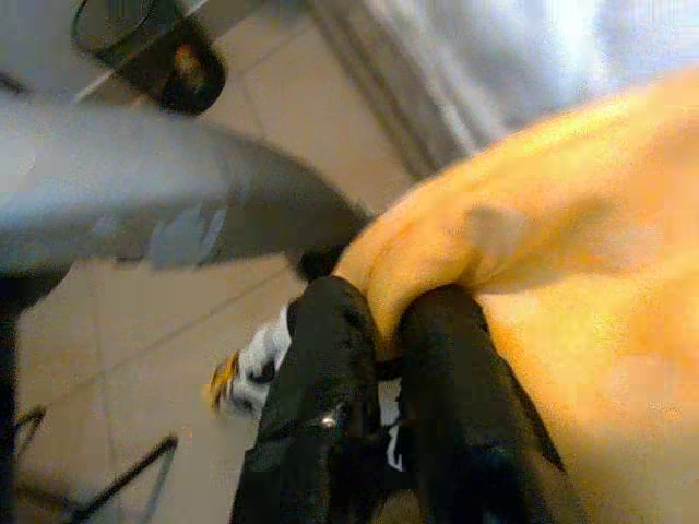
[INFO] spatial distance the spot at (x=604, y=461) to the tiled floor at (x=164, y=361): 925 mm.
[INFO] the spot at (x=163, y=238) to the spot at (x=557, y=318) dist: 241 mm.
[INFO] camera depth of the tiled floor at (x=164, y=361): 883 mm.
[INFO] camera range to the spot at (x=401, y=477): 66 mm.
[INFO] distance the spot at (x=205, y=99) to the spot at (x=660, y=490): 1113 mm.
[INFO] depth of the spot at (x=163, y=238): 268 mm.
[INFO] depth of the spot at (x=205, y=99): 1031 mm.
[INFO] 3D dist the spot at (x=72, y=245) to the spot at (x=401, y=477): 239 mm.
